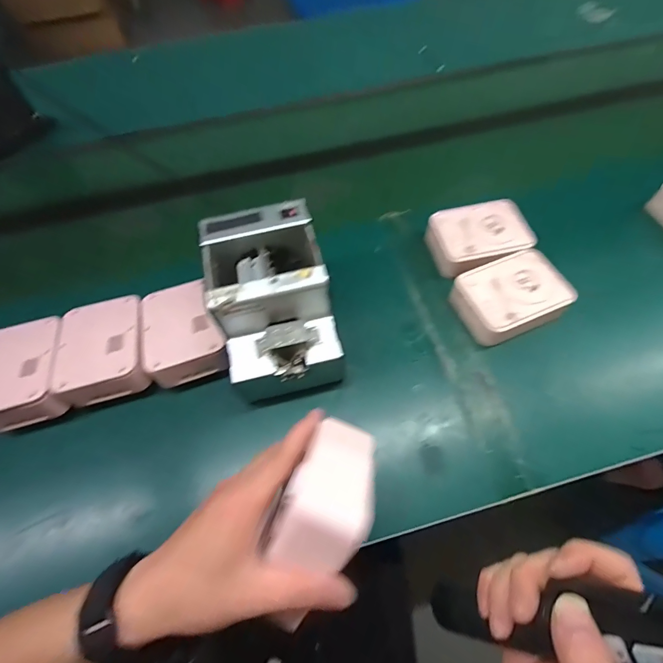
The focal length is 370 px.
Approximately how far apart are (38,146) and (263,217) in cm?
77.2

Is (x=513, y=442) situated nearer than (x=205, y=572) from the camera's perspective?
No

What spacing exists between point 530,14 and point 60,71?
1.540 metres

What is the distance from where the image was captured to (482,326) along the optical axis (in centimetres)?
46.4

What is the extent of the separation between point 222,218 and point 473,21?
1.459 metres

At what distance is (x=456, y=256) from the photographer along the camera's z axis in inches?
19.88

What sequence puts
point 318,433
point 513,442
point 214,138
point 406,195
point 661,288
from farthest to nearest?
point 406,195 > point 214,138 > point 661,288 > point 513,442 > point 318,433

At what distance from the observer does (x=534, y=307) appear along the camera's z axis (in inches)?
18.11

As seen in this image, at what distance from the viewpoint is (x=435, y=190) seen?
2.606ft

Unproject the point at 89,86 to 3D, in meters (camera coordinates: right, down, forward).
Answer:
(-0.531, -0.538, 0.801)

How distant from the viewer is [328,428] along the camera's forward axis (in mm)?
285

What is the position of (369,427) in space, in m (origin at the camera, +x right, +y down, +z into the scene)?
(0.048, 0.121, 0.461)

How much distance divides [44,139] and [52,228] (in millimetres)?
325

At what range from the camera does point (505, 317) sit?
1.494 feet

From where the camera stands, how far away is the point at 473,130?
73.3 cm

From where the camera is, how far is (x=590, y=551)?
0.708 ft

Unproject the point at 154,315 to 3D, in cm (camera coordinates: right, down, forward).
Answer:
(-22.9, -2.1, 47.2)

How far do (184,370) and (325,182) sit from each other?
0.468m

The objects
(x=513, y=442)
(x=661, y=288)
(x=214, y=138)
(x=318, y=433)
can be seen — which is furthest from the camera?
(x=214, y=138)

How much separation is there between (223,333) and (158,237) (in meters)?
0.378

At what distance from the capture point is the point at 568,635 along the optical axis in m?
0.181

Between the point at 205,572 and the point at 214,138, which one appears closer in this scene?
the point at 205,572
